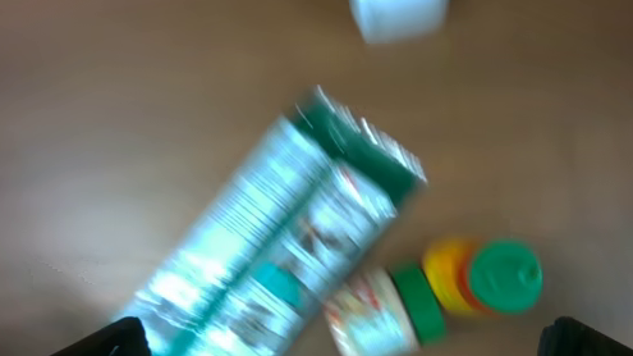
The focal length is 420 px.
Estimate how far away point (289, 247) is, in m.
0.374
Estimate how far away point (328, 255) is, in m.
0.372
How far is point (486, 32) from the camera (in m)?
0.415
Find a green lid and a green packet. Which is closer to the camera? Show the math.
Green lid: pixel (409, 281), depth ~ 31.8 cm
Green packet: pixel (321, 186), depth ~ 38.7 cm
Depths: 31.8 < 38.7
Answer: green lid
